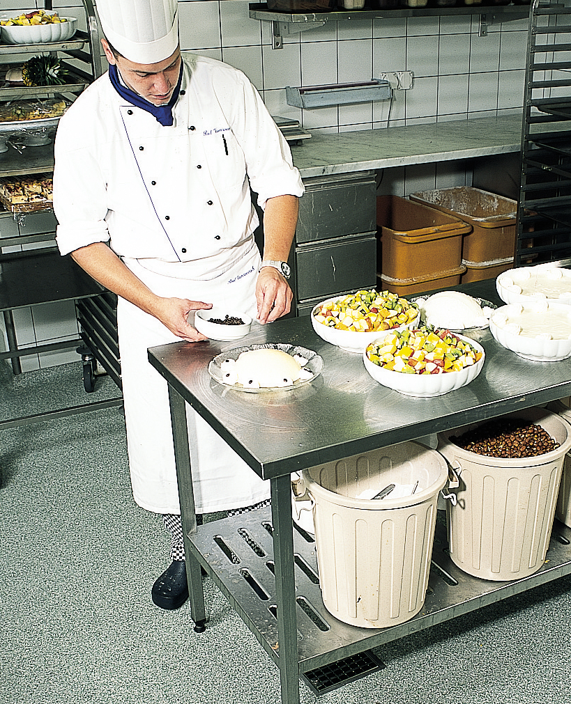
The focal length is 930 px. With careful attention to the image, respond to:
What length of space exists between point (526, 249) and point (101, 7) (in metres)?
2.75

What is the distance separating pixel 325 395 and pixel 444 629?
3.25 feet

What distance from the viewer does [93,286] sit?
3987 millimetres

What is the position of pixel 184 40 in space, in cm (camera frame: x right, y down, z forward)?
(-47, -146, 453)

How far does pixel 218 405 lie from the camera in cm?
218

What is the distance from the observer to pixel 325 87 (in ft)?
16.0

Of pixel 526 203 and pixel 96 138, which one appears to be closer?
pixel 96 138

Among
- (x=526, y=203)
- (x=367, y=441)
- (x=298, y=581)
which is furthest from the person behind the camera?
(x=526, y=203)

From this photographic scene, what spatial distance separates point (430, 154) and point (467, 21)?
1.17 metres

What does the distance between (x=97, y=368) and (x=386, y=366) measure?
268 centimetres

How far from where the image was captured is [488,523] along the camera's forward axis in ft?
7.69

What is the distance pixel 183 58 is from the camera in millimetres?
2688

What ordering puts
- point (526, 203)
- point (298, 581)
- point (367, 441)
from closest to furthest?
1. point (367, 441)
2. point (298, 581)
3. point (526, 203)

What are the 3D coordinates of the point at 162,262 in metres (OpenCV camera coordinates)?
(-0.35, -0.25, 2.73)

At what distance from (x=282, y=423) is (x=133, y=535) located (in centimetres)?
144

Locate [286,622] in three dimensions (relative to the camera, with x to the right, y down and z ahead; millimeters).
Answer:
(3, 624, 2114)

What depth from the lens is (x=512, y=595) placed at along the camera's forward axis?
260 cm

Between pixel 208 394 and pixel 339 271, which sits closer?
pixel 208 394

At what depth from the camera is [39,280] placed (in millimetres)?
3930

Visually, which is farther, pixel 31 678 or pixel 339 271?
pixel 339 271

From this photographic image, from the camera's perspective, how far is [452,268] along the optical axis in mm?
4839

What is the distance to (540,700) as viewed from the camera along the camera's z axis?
2.46m

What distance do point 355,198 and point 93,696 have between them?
263 centimetres
